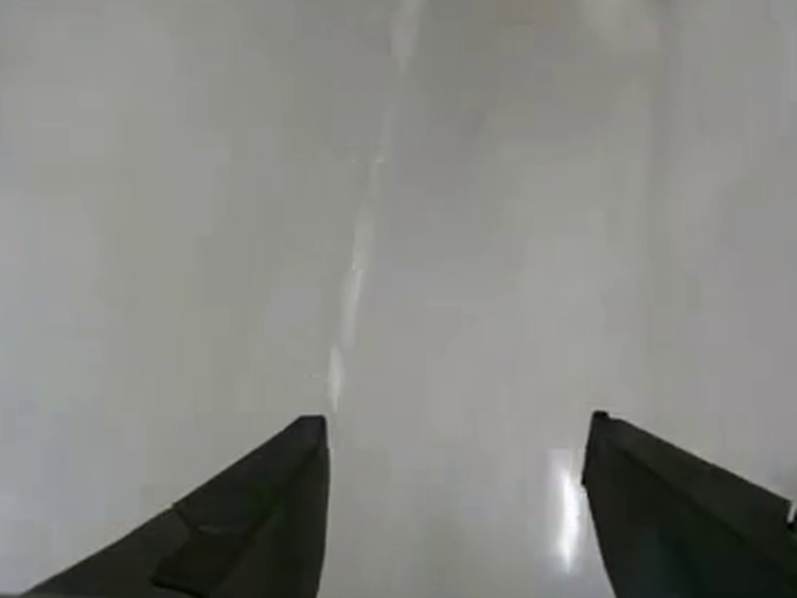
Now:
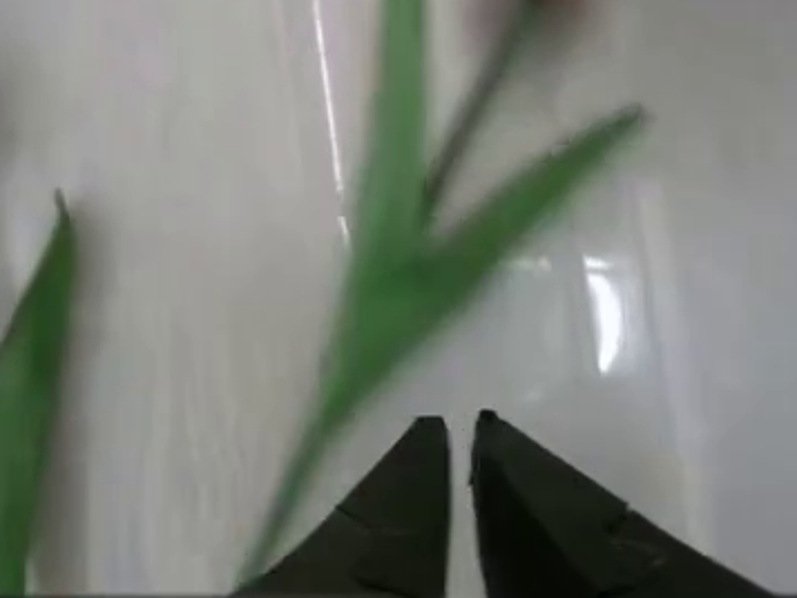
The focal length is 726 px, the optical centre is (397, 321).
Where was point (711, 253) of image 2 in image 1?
[38, 101]
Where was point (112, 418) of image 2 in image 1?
out of view
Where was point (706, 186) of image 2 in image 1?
[55, 65]
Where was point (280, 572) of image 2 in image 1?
on the gripper
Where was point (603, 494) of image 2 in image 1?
on the gripper
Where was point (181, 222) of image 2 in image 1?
out of view
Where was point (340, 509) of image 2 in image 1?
on the gripper
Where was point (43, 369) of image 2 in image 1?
out of view
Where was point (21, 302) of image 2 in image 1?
out of view
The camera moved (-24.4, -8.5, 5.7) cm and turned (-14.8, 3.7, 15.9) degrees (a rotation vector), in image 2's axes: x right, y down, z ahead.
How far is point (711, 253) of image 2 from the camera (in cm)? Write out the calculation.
Same point in image 1: (38, 101)
Lens distortion: small
Corrected for the turn = (38, 101) rotated by (14.8, -3.7, -15.9) degrees = (-146, -1)
Shift in x = -146 - 711 = -857 px
Pixels from centre = -146 - 397 = -543 px
Depth = (focal length * move right - pixels from centre * move ahead) / shift = (726 * (-24.4) - (-543) * 5.7) / (-857) = (-17714.4 - (-3095.1)) / (-857) = -14619.3 / (-857) = 17.1 cm
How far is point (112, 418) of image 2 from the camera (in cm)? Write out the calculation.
Same point in image 1: out of view, so can't triangulate
Depth by eye ~ 17.0 cm
